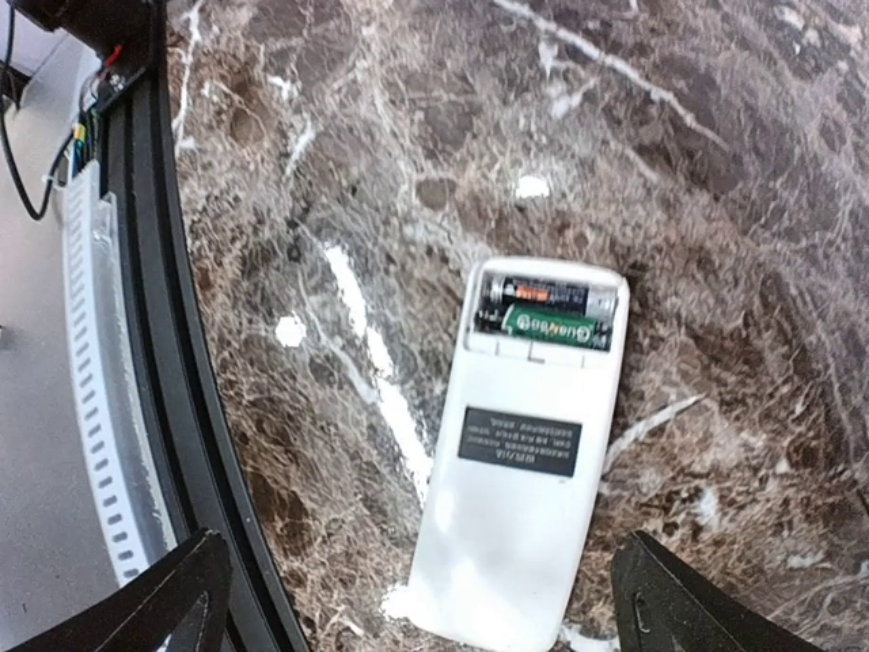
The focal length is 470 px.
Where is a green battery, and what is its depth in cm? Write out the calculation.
Position in the image: (538, 325)
Opposite edges: (503, 318), (610, 337)
Size in pixels = sqrt((610 - 503)^2 + (337 - 318)^2) = 109 px
True size ≈ 3.5 cm
Depth = focal length * true size / size in pixels = 470 * 3.5 / 109 = 15.1 cm
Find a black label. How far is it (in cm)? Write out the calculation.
Position in the image: (496, 438)
Opposite edges: (461, 432), (575, 450)
Size in pixels = sqrt((575 - 461)^2 + (450 - 432)^2) = 115 px
True size ≈ 3.6 cm
Depth = focal length * true size / size in pixels = 470 * 3.6 / 115 = 14.7 cm
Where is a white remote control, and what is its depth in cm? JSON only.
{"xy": [530, 406], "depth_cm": 13.9}
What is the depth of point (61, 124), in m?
0.33
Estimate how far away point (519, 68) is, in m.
0.18
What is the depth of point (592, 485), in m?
0.13
